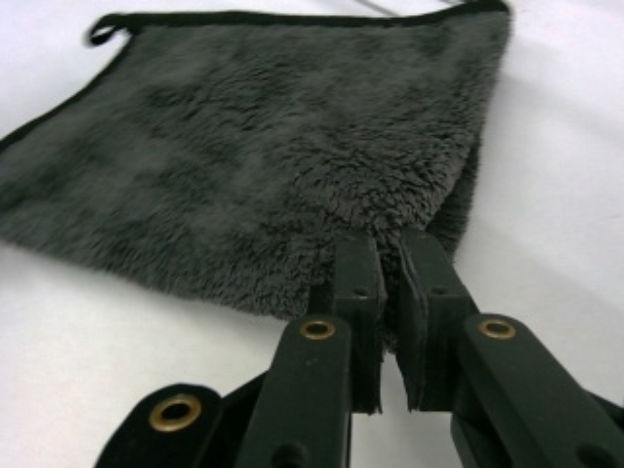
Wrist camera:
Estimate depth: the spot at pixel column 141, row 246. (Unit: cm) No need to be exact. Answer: 17
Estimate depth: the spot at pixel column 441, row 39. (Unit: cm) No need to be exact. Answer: 18
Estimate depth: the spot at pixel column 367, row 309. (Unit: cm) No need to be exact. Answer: 8
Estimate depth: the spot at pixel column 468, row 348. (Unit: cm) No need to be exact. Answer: 6
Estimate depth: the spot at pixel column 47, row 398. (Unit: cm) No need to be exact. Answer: 16
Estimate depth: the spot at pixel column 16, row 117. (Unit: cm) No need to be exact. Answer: 27
